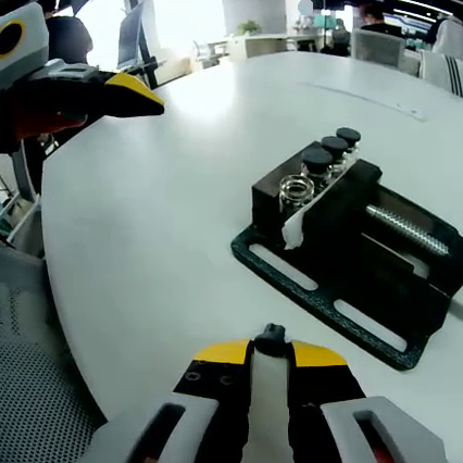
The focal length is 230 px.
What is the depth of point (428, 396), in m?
0.089
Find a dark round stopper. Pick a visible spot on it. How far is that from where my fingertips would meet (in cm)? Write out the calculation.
Where the fingertips would meet: at (272, 335), depth: about 12.5 cm
Dark round stopper: at (317, 160), depth: about 13.0 cm
Forward = object depth - fingertip depth = 13.0 - 12.5 = 0.5 cm
Right of the fingertips: about 2.7 cm
Down from the fingertips: about -10.3 cm
Total distance = sqrt(forward^2 + right^2 + down^2) = sqrt(0.5^2 + 2.7^2 + (-10.3)^2) = 10.7 cm
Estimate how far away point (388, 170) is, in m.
0.225
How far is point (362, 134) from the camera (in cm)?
27.9
